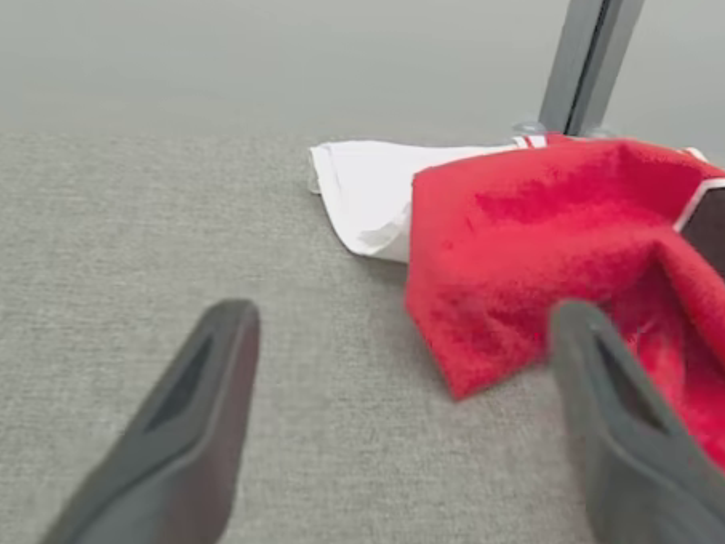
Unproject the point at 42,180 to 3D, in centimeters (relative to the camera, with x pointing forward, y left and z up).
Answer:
(31.7, 12.5, 3.6)

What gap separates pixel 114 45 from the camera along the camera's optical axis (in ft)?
2.21

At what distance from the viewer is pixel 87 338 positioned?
0.781 ft

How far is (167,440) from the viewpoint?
0.265ft

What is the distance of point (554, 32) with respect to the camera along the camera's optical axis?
0.68m

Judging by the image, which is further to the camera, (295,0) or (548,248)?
(295,0)

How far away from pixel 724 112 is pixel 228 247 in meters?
0.61

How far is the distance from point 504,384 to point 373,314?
5.0 cm

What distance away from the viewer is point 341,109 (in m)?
0.71

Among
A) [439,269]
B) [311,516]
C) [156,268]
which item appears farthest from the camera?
[156,268]

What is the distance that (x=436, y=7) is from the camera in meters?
0.66

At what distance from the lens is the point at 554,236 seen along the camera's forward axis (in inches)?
8.95

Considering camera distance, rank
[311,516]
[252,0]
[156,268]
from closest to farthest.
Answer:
[311,516], [156,268], [252,0]

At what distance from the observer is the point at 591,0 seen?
26.10 inches

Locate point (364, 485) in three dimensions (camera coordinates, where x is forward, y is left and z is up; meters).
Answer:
(0.203, -0.001, -0.055)

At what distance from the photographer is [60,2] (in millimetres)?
653

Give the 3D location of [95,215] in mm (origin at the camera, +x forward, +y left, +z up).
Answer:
(298, 98, 21)

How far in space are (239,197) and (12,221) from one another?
3.24 inches

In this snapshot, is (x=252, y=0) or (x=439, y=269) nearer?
(x=439, y=269)

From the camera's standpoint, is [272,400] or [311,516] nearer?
[311,516]

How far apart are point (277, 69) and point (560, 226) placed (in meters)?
0.50

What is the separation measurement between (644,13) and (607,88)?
0.07 m

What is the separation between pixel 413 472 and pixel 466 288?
0.05 meters
